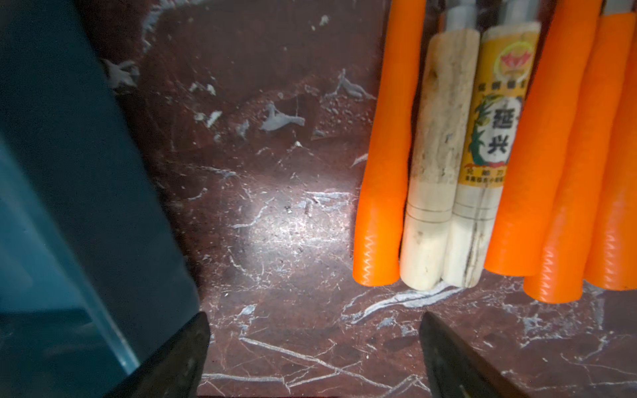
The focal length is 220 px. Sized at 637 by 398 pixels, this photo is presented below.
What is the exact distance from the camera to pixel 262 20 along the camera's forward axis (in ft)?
0.373

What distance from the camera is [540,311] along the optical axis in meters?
0.167

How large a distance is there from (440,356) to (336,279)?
9.1 centimetres

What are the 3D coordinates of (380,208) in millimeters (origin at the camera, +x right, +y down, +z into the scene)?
(38, 7, 127)

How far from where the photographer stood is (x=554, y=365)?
185mm

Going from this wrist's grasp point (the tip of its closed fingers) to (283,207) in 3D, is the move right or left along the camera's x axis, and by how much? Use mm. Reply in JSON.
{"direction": "left", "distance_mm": 21}

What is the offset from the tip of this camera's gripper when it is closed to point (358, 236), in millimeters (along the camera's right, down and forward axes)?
(26, -28, 40)

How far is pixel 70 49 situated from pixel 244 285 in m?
0.155

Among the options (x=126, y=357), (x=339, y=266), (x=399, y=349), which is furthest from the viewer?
(x=399, y=349)

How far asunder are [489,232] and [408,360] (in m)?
0.133

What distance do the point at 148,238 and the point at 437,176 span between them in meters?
0.156

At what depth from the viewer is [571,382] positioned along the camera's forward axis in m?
0.191

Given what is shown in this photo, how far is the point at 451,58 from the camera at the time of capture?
0.327 feet

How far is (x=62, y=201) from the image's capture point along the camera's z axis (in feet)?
0.257

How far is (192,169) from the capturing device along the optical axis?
0.143m

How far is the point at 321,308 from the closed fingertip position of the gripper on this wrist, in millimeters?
88

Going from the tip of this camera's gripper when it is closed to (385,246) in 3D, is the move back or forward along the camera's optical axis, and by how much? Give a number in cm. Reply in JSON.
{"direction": "forward", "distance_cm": 4.0}

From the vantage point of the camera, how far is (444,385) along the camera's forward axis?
81 millimetres

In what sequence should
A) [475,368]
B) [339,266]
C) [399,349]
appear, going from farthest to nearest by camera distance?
[399,349] > [339,266] > [475,368]

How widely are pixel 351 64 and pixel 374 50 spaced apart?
0.51 inches

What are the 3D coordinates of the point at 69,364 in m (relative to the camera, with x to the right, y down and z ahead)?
(-0.187, 0.121, 0.171)

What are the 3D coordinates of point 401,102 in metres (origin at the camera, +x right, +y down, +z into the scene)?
(0.044, -0.043, 0.111)

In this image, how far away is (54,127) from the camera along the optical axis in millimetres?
81

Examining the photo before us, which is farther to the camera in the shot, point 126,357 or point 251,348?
point 251,348

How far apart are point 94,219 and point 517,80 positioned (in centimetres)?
18.7

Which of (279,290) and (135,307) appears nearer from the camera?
(135,307)

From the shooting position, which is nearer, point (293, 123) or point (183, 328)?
point (183, 328)
